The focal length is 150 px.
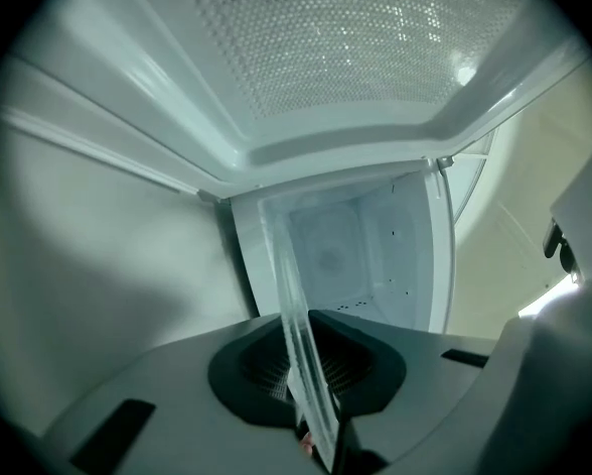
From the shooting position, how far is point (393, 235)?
24.8cm

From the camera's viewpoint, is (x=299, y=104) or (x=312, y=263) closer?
(x=299, y=104)

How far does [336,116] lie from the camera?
2.90 inches

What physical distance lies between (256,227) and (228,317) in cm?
9.8

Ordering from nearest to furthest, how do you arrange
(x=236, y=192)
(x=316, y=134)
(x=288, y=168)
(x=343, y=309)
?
(x=316, y=134) → (x=288, y=168) → (x=236, y=192) → (x=343, y=309)

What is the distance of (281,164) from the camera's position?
10.2 cm

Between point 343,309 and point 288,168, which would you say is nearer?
point 288,168

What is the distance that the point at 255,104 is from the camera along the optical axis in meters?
0.060

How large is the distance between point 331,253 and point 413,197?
261mm

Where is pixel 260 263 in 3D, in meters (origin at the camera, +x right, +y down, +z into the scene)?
(-0.037, 0.027, 0.156)

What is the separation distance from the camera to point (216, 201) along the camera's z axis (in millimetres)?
153

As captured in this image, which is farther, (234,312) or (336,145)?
(234,312)

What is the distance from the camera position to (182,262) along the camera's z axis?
10.3cm

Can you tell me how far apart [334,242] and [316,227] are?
6.2cm

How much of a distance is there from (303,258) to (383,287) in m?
0.214

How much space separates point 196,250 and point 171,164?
0.250 ft

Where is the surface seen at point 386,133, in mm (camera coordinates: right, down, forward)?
(61, -71, 82)

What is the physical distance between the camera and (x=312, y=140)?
3.51 inches

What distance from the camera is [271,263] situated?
0.509 ft

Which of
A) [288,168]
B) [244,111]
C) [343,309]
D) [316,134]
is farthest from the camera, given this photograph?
[343,309]

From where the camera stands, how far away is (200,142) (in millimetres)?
64

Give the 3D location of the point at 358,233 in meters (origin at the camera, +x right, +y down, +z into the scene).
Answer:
(0.166, -0.011, 0.383)

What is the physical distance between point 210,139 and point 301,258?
35.7 cm
